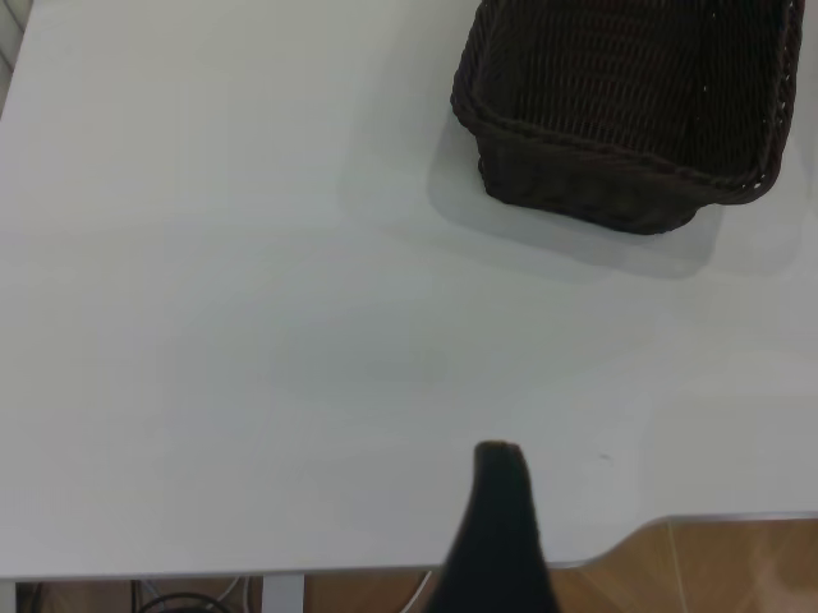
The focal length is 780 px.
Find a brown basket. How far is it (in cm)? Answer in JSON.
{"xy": [623, 115], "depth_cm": 58.0}
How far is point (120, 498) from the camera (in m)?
0.458
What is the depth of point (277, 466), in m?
0.469
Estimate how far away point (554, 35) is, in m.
0.611
